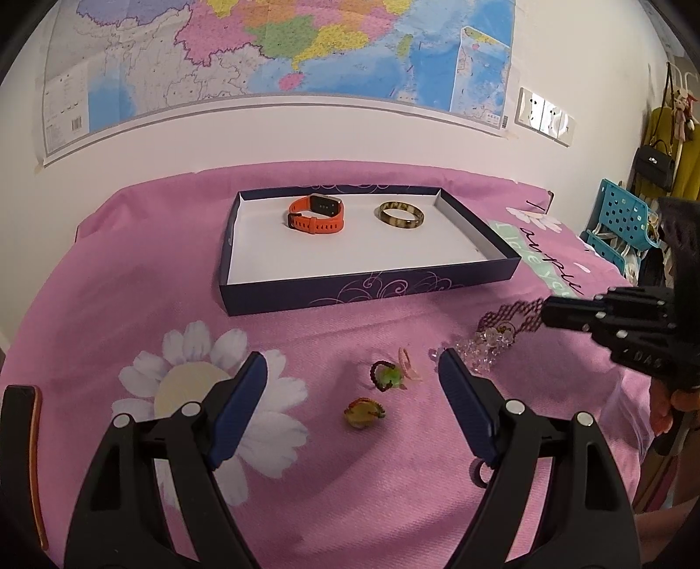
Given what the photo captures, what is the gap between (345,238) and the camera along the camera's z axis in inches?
11.84

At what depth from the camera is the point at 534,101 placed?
39.5 centimetres

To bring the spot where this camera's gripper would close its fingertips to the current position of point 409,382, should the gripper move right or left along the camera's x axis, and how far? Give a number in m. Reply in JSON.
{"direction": "right", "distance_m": 0.039}

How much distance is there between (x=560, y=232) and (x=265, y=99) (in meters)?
0.60

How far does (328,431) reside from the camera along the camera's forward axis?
140 mm

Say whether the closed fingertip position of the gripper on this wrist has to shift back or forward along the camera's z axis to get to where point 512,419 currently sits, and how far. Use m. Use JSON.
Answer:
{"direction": "back", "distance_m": 0.066}

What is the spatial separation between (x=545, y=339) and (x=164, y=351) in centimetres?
33.3

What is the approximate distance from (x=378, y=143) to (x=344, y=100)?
0.10 meters

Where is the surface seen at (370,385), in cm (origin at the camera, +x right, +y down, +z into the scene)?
(1.2, 6.8, 16.8)

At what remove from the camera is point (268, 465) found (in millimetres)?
118

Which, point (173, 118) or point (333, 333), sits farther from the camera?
point (173, 118)

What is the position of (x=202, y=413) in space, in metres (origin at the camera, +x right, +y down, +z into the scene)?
(-0.047, 0.041, 0.067)

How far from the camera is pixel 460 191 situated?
0.48 m

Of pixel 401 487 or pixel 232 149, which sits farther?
pixel 232 149

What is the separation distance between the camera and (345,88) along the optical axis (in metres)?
0.34

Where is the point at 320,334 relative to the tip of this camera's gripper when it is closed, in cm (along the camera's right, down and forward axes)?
(-2.4, 0.4, 6.7)

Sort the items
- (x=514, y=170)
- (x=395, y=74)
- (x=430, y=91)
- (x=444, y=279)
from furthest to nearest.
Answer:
(x=514, y=170) → (x=430, y=91) → (x=395, y=74) → (x=444, y=279)

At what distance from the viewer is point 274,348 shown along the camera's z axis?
0.599ft

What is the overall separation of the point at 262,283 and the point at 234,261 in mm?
83

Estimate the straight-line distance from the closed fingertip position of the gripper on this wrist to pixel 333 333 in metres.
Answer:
0.07

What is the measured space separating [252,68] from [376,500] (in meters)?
0.49

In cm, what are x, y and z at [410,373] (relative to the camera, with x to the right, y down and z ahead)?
(4.0, 6.3, 17.7)

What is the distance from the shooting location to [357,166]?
1.365 feet

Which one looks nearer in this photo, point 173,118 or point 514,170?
point 173,118

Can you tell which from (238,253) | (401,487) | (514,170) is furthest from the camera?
(514,170)

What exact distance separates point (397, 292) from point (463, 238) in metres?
0.17

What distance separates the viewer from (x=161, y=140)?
0.987 feet
